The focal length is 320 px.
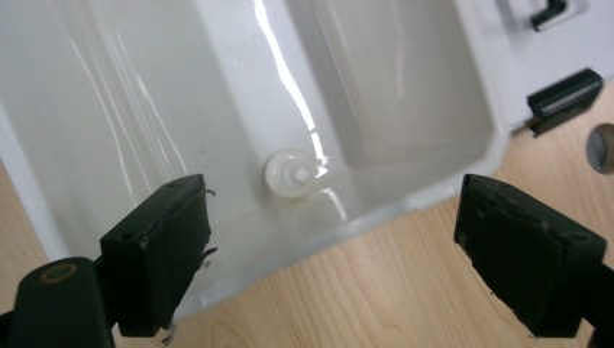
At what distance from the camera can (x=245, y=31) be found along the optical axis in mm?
235

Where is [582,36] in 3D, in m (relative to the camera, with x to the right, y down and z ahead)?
(0.225, -0.111, 0.255)

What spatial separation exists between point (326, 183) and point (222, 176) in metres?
0.08

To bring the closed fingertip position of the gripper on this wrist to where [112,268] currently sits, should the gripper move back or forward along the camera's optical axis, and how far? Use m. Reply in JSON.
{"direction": "back", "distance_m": 0.048}

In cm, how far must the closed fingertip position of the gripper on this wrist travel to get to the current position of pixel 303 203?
13.0

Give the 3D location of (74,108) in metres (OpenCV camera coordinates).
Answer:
(-0.155, -0.044, 0.208)

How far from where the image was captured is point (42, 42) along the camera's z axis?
20.6 centimetres

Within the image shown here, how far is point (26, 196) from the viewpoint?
0.10 metres

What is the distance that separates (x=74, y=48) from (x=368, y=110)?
0.691 ft

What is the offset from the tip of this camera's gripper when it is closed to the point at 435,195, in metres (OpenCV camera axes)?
(0.043, 0.002, 0.015)

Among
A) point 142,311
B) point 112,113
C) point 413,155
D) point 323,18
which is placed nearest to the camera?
point 142,311

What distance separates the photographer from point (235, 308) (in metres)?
0.23

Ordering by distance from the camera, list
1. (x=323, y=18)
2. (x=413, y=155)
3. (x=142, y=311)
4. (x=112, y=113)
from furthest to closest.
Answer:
(x=323, y=18) > (x=112, y=113) > (x=413, y=155) > (x=142, y=311)

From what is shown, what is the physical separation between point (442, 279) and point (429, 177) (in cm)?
16.3

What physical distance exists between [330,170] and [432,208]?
0.09 metres

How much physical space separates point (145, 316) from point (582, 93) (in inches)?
12.97

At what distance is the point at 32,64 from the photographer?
0.663 feet

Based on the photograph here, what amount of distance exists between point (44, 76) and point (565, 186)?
0.42m

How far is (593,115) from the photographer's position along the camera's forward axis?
0.29 metres

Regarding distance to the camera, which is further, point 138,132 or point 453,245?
point 453,245

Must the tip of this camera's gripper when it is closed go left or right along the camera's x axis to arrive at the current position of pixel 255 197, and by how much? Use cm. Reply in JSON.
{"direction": "left", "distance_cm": 4.7}

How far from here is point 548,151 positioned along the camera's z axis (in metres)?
0.28

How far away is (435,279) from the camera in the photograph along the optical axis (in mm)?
264

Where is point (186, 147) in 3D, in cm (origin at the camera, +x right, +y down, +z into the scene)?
(-8.7, -1.9, 22.8)

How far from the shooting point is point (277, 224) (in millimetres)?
235

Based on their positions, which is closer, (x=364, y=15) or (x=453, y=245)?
(x=364, y=15)

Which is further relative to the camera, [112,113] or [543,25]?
[543,25]
